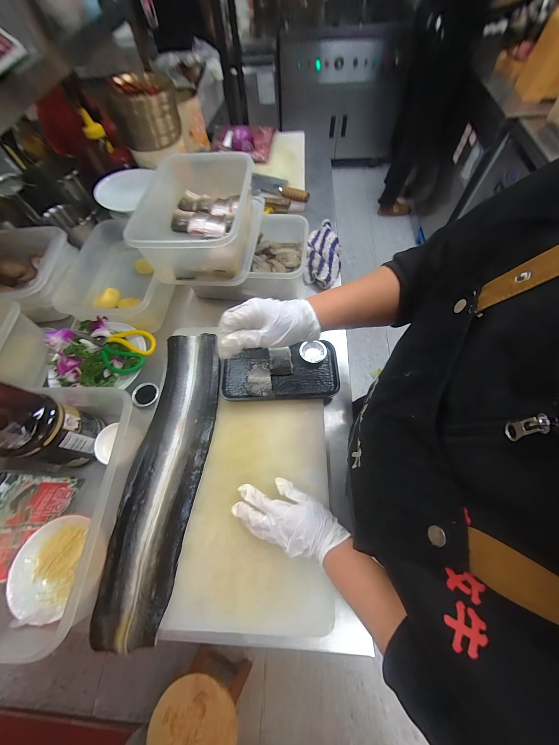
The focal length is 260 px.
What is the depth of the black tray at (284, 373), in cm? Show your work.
Endpoints: (221, 382), (338, 369)
True size ≈ 24.5 cm
Apparent size = sqrt((338 - 221)^2 + (382 - 369)^2) = 118 px
Distance = focal length * true size / apparent size = 260 * 24.5 / 118 = 54.0 cm
